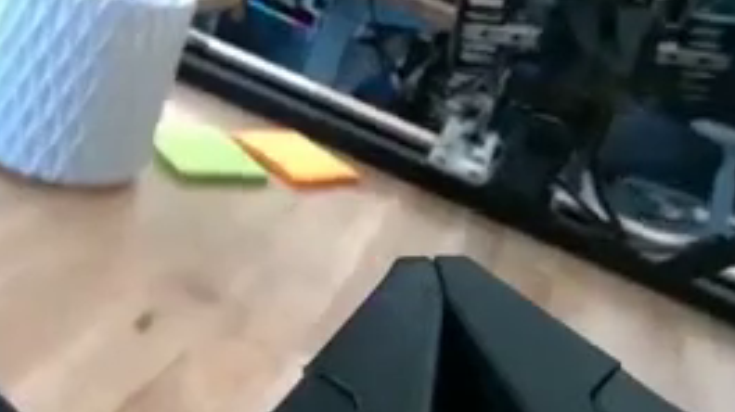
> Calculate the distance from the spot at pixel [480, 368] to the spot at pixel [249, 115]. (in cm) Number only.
71
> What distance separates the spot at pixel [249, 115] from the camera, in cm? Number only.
78
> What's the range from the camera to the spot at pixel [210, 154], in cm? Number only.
65
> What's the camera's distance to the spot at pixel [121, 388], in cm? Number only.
39
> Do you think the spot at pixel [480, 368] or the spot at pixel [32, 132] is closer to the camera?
spot at pixel [480, 368]
